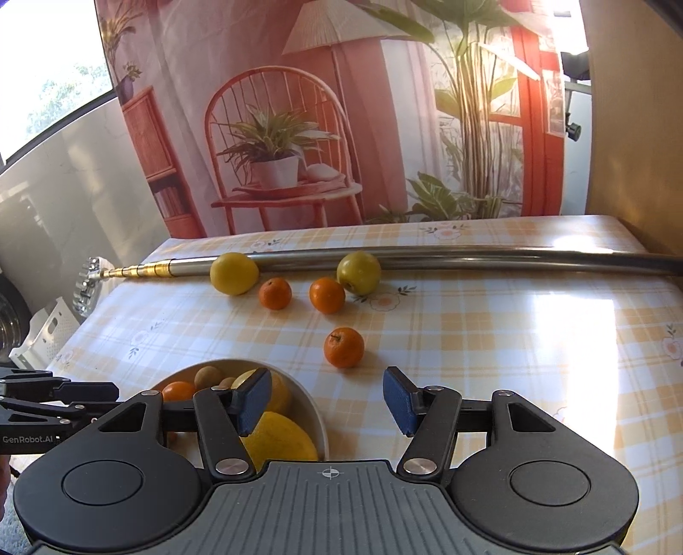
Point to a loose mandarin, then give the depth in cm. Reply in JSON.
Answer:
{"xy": [344, 347], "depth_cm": 26.2}

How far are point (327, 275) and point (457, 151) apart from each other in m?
0.464

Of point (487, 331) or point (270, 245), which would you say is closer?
point (487, 331)

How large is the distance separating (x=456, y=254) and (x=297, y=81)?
568 mm

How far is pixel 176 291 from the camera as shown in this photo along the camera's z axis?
45.1 centimetres

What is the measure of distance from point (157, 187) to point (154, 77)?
0.387m

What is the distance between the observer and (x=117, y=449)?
0.055 meters

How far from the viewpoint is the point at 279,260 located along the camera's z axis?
407 mm

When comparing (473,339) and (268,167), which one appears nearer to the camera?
(473,339)

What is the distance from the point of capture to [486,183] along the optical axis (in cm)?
62.3

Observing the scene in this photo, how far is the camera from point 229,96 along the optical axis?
2.204 ft

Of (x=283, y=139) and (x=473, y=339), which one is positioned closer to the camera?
(x=473, y=339)

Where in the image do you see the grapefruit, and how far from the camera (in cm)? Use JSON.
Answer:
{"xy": [280, 442], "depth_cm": 17.3}

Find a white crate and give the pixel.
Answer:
(39, 337)

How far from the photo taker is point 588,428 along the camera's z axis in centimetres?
16.3

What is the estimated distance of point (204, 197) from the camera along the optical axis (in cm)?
90.8

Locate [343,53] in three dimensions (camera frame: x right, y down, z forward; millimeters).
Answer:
(34, -528, 539)

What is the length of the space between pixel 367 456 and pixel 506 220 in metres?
0.401

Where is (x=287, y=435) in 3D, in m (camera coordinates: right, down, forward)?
(-0.023, 0.081, 0.177)

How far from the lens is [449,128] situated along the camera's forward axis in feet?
1.910

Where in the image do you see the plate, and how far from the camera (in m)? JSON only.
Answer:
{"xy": [317, 412], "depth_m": 0.213}
